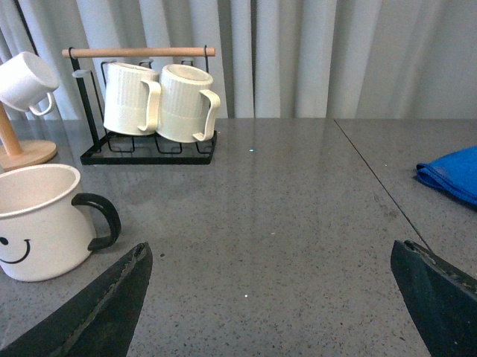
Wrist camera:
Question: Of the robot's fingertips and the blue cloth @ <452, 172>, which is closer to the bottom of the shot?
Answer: The robot's fingertips

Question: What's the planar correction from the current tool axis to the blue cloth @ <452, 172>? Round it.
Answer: Right: 11 inches; down: 5 inches

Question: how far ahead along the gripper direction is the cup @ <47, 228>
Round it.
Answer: 5 inches

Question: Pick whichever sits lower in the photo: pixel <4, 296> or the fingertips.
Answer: Pixel <4, 296>

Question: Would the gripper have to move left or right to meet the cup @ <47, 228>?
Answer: Left

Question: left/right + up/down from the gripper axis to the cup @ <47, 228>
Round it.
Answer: Left: 7 inches; down: 4 inches

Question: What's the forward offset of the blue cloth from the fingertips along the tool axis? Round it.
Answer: 11 inches

